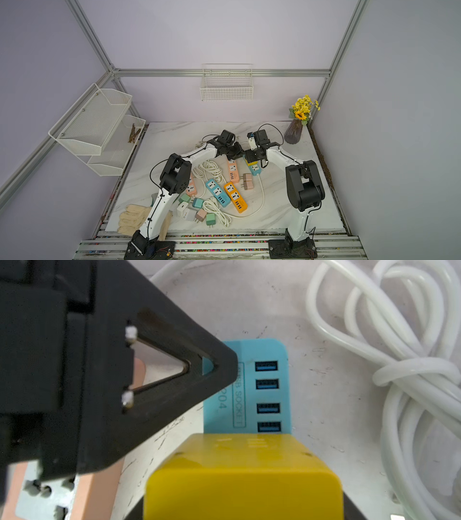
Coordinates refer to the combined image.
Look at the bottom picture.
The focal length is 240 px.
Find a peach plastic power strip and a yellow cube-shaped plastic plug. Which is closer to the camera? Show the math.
Peach plastic power strip: pixel (50, 516), depth ≈ 13.8 cm
Yellow cube-shaped plastic plug: pixel (235, 478), depth ≈ 7.1 cm
Depths: 7.1 < 13.8
Closer to the camera: yellow cube-shaped plastic plug
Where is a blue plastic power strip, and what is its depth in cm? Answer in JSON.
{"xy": [246, 390], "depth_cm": 13.7}
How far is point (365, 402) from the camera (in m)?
0.156
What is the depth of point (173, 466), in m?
0.074
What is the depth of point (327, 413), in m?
0.158
